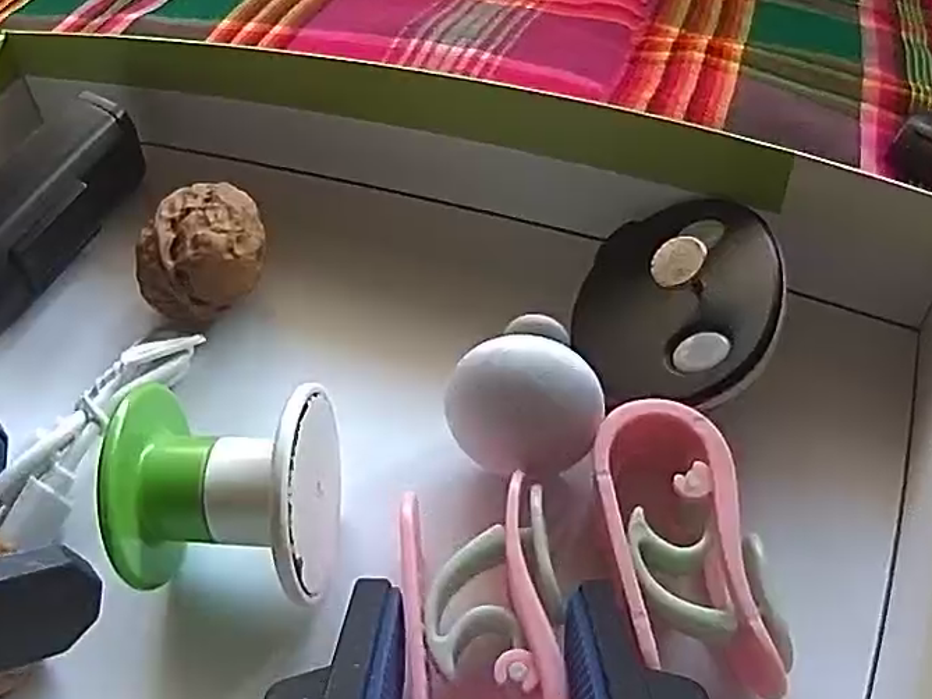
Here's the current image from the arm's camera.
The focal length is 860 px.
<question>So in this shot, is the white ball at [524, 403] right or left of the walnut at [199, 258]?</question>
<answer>right</answer>
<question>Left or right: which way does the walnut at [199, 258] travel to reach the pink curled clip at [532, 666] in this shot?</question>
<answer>right</answer>
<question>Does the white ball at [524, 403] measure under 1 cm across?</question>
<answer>Nope.</answer>
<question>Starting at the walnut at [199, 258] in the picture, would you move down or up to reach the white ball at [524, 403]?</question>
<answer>down</answer>
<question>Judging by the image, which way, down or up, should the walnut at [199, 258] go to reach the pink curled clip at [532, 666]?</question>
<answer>down</answer>
